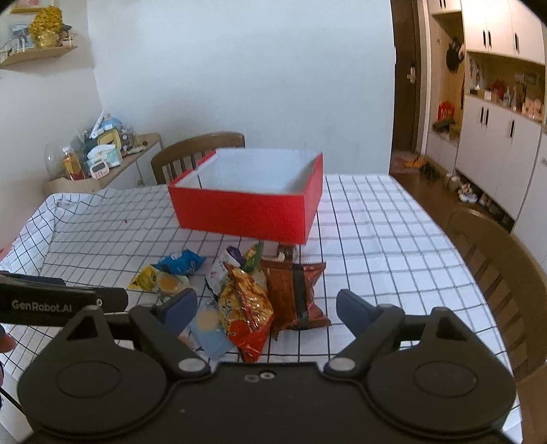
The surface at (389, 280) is 0.0 inches above the table.
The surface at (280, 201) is 3.7 inches above the table.
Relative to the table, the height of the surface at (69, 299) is 8.5 inches.
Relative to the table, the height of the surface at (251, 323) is 2.9 inches.
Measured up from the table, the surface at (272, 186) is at 0.6 inches.
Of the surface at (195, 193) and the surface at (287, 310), the surface at (195, 193) is higher.
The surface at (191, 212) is 2.0 inches above the table.
